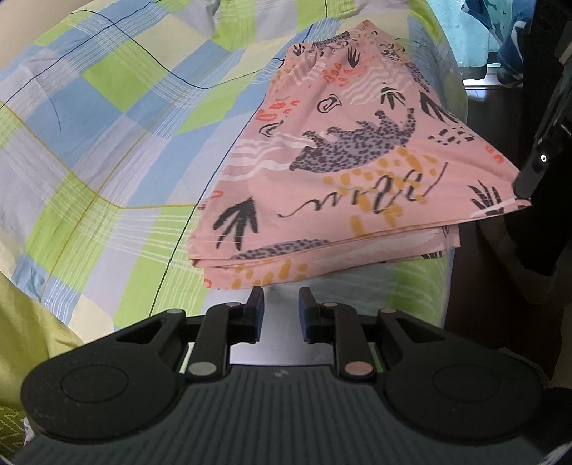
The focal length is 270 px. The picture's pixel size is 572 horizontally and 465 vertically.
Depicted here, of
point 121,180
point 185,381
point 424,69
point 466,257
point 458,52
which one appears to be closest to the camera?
point 185,381

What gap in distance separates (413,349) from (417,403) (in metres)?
0.02

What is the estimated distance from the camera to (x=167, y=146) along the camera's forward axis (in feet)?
1.57

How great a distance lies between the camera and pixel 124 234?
0.38m

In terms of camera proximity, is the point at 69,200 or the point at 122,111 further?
the point at 122,111

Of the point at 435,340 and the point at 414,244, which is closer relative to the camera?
the point at 435,340

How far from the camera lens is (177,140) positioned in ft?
1.56

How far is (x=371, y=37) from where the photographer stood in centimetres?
31.1

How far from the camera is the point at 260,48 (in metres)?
0.59

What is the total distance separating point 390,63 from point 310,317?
0.32 m

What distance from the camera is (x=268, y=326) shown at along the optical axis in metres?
0.20

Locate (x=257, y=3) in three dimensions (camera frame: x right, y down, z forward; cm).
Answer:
(-6.9, -62.1, 52.3)

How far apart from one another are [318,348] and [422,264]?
96 millimetres

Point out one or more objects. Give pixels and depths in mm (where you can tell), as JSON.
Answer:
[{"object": "checked bedsheet", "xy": [107, 118], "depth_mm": 396}, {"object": "pink garment", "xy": [340, 157]}]

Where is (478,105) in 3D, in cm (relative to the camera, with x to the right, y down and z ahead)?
(79.7, -53.6, 80.0)

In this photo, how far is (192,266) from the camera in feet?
0.91

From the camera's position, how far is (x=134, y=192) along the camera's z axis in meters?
0.42

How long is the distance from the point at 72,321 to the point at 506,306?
0.83 meters
